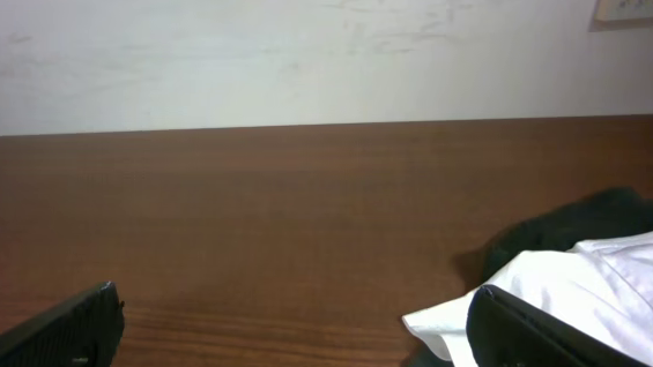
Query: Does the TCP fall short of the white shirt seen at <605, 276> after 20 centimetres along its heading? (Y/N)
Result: N
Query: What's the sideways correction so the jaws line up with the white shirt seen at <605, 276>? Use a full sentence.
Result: Lining my fingers up with the white shirt seen at <605, 276> takes a sideways move of 22 centimetres to the right.
